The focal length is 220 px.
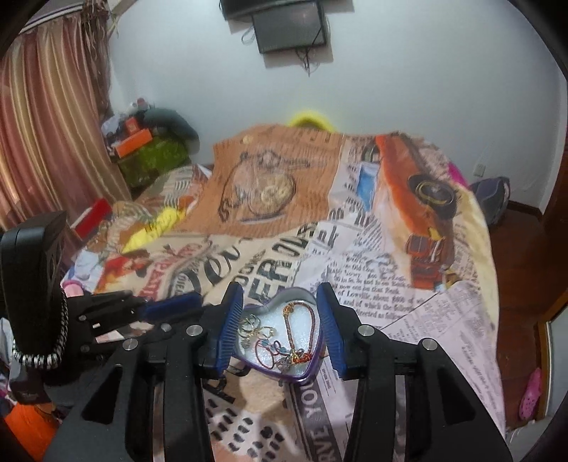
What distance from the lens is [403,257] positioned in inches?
10.88

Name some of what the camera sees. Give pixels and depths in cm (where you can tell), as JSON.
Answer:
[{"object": "blanket", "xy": [390, 284], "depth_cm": 23.5}, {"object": "tin", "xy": [309, 372], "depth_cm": 16.3}, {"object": "thin red hoop", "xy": [266, 355]}, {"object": "curtain", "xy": [46, 141]}, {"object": "red cord bracelet", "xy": [300, 320]}, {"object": "pink shoe", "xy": [530, 395]}]

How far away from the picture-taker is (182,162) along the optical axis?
5.322 ft

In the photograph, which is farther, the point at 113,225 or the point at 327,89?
the point at 327,89

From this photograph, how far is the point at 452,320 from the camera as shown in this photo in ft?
0.580

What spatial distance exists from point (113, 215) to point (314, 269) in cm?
105.0

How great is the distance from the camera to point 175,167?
5.093ft

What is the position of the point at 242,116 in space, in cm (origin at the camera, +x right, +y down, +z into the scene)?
(-23.3, -81.0, 133.7)

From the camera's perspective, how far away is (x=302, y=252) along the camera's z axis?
1.019 ft

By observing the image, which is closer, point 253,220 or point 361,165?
point 253,220

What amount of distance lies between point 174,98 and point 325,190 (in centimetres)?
159.0

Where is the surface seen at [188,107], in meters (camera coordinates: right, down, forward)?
(-0.673, -0.974, 1.378)

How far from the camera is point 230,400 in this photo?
17.1 cm

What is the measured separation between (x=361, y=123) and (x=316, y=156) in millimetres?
832

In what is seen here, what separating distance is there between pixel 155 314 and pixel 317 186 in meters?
0.426

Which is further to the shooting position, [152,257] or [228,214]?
[228,214]

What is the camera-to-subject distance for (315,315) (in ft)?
0.677

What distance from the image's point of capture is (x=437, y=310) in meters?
0.193
